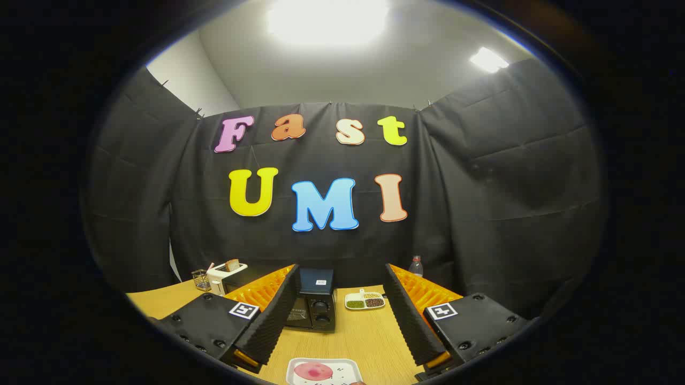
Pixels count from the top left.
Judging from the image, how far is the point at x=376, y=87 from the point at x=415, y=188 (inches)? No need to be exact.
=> 83 inches
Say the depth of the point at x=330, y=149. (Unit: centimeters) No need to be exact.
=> 102 centimeters
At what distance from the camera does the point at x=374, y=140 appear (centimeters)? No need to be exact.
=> 106 centimeters
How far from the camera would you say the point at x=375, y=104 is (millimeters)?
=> 1160 millimeters
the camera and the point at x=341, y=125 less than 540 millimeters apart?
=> No
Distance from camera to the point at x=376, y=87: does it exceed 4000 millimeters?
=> No
